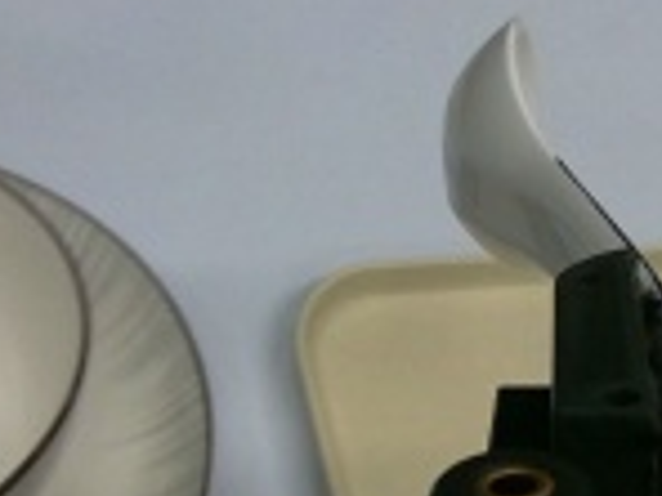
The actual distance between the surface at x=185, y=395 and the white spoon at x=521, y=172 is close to 15.5 cm.
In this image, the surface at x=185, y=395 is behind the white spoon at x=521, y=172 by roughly 13.1 cm.
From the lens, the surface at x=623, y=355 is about 8.4 cm away.
